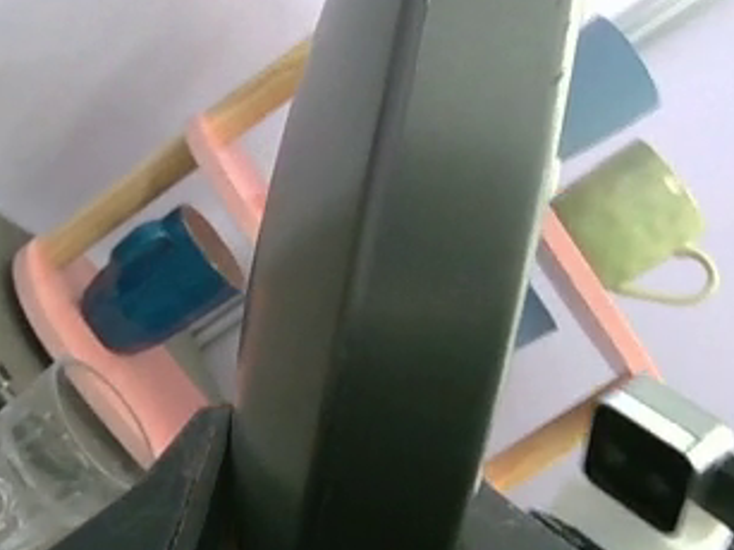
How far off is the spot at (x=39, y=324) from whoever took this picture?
Around 26.1 inches.
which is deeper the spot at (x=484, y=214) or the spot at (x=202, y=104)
The spot at (x=202, y=104), by depth.
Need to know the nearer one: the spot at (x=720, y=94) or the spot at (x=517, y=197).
The spot at (x=517, y=197) is in front.
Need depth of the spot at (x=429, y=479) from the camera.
The camera is 2.9 inches from the spot at (x=429, y=479).
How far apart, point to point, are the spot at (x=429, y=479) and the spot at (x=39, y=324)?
About 25.1 inches.
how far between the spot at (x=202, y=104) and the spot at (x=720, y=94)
About 22.0 inches, straight-line.
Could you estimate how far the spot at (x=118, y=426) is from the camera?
I'd say 20.3 inches.
